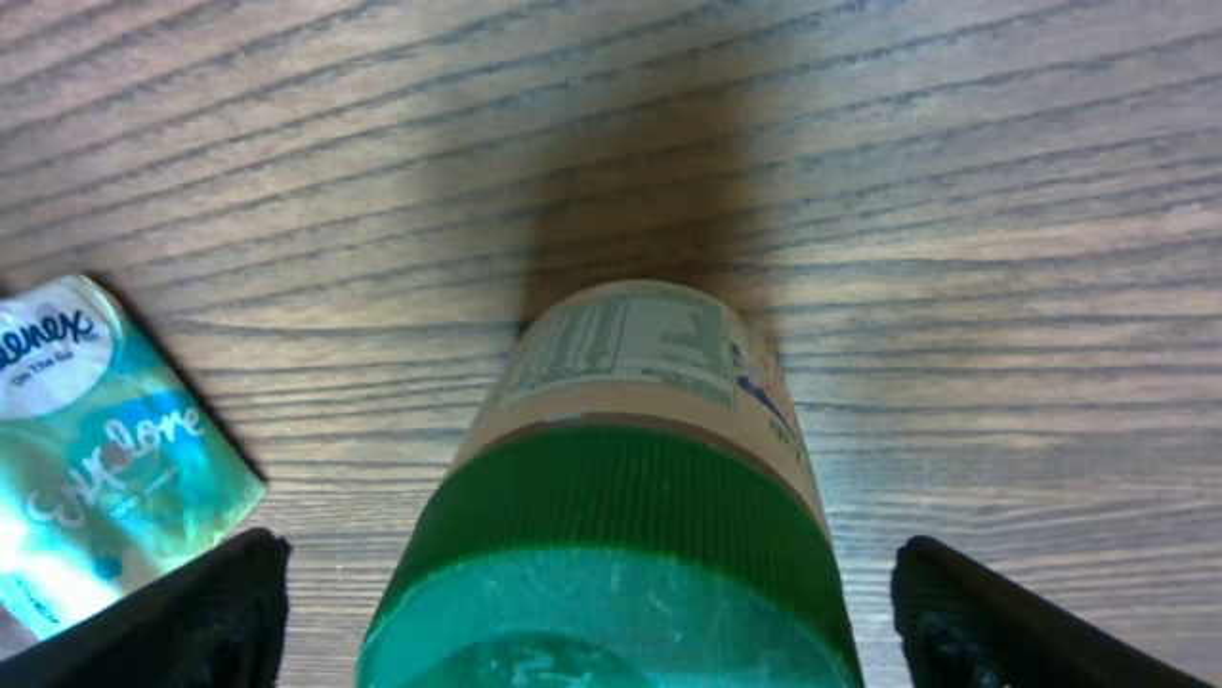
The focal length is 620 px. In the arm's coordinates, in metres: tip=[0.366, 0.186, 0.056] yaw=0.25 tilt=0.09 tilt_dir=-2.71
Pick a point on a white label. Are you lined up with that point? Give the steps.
White label: pixel (58, 341)
Where the gripper would land: (628, 375)
Offset right in the picture ~ -0.129 m
Offset up in the picture ~ 0.011 m
Picture right, in the arm's axes = (cos(yaw), sin(yaw)) = (cos(0.25), sin(0.25)) = (0.969, 0.247)
Picture up, in the arm's axes = (-sin(yaw), cos(yaw)) = (-0.247, 0.969)
Move = offset right * picture right + offset up * picture up = -0.129 * (0.969, 0.247) + 0.011 * (-0.247, 0.969) = (-0.128, -0.021) m
New position = tip + move = (0.366, 0.186) + (-0.128, -0.021) = (0.238, 0.165) m
Distance to move = sqrt((-0.128)**2 + (-0.021)**2) = 0.130 m
Lined up (within 0.02 m)? 0.130 >= 0.02, so no
